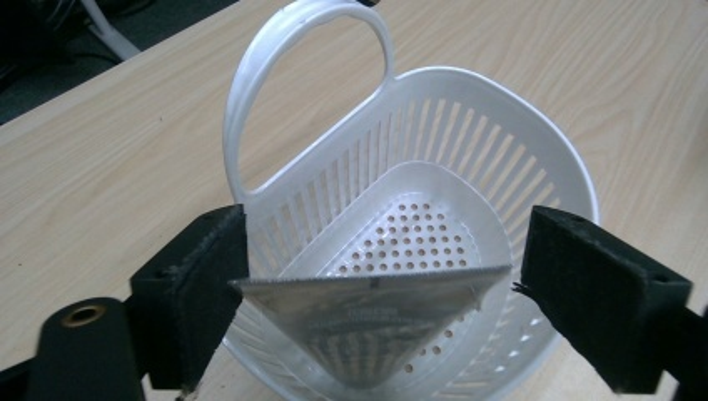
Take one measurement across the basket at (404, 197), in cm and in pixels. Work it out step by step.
Real span: about 13.8 cm
Opposite edges: (236, 199), (595, 199)
Span in pixels = 595 - 236 = 359 px
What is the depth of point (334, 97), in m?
0.310
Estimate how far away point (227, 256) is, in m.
0.085
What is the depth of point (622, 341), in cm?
6.9
